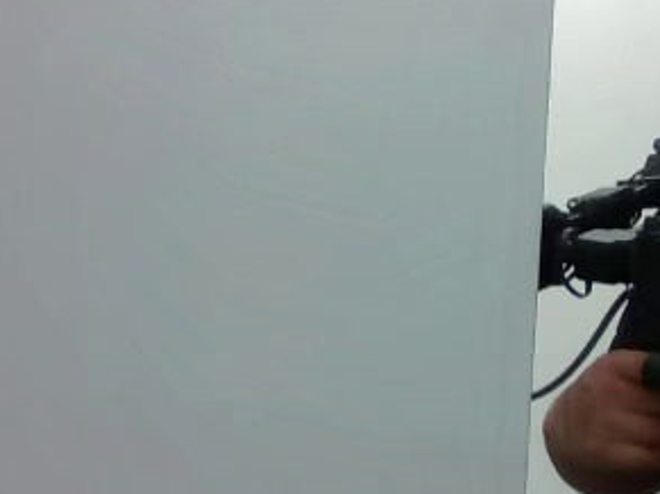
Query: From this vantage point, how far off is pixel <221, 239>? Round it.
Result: 0.83 m
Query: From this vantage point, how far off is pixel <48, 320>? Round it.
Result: 0.83 m
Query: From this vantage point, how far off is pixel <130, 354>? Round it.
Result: 0.82 m
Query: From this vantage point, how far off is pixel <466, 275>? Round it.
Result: 0.82 m
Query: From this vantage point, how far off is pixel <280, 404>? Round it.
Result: 0.81 m
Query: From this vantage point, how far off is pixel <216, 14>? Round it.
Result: 0.86 m
